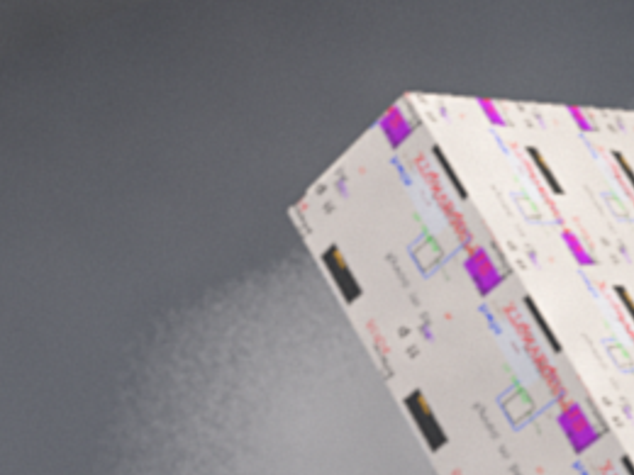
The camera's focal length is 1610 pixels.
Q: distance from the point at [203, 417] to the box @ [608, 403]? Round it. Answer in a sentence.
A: It comes to 0.19 m.
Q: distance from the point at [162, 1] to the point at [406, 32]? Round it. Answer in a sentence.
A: It comes to 0.10 m.
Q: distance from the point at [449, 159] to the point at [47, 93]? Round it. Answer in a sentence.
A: It comes to 0.22 m.
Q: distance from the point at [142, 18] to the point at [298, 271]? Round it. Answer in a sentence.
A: It comes to 0.13 m.
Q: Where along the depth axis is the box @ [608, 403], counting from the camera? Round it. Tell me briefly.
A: Close to 0.45 m.
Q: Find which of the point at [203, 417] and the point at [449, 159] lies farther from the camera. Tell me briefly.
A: Probably the point at [203, 417].
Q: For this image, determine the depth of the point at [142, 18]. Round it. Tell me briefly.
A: Roughly 0.66 m from the viewpoint.
